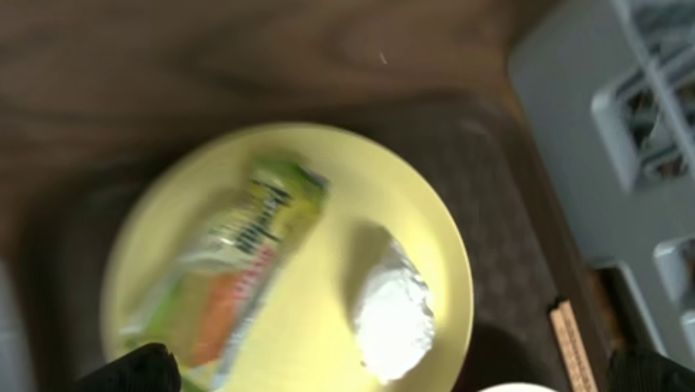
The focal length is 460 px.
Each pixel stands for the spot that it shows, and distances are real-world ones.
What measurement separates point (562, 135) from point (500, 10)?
0.118 meters

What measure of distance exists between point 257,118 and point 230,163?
4.5cm

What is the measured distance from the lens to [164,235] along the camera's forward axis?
23.5 cm

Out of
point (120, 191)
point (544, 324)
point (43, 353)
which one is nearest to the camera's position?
point (43, 353)

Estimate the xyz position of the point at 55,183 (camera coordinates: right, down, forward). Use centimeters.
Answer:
(-15.1, -0.6, 25.3)

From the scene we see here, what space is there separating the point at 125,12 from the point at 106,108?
0.064 meters

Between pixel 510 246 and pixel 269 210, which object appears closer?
pixel 269 210

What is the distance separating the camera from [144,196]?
0.259 meters

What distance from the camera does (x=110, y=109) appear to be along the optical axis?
27.0 cm

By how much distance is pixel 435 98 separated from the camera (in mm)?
312

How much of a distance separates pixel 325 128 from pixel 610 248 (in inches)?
7.55

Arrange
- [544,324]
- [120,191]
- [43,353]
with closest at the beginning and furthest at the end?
1. [43,353]
2. [120,191]
3. [544,324]

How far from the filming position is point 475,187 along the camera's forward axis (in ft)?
0.978

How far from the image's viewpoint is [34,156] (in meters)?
0.256

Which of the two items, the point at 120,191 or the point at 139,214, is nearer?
the point at 139,214

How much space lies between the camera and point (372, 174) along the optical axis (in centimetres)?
27.2

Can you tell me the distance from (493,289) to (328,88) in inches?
6.52

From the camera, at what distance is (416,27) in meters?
0.327

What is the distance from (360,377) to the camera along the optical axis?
0.813 ft

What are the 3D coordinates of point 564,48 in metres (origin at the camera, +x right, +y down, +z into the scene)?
(0.138, -0.093, 0.280)

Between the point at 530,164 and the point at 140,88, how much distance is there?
248 millimetres

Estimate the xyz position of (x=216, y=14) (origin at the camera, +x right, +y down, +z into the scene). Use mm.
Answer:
(-81, -114, 300)

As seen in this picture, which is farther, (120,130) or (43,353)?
(120,130)
